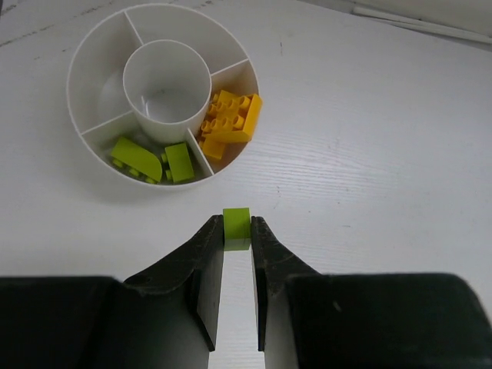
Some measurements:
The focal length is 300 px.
Operator: Is the curved lime-green brick located at <127, 151> small enough across to fit between gripper fingers set to 48 millimeters? Return JSON.
Robot: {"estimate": true}
Operator: To reach where the curved lime-green brick located at <127, 151> sits, must the small lime-green plastic brick located at <236, 218> move closer to the camera or farther from the camera? Return JSON.
Robot: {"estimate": "farther"}
Operator: Toward the round white sectioned plastic bowl located at <174, 21>: does the small lime-green plastic brick located at <236, 218> go closer to the camera or farther from the camera? Return JSON.
Robot: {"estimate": "farther"}
Operator: Horizontal direction for moving the curved lime-green brick located at <127, 151> to the small lime-green plastic brick located at <236, 218>? (left/right)
Return JSON.
Robot: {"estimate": "right"}
Operator: Using the round white sectioned plastic bowl located at <174, 21> as the origin, is the small lime-green plastic brick located at <236, 218> up or down along the image's vertical axis? Return JSON.
Robot: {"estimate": "down"}
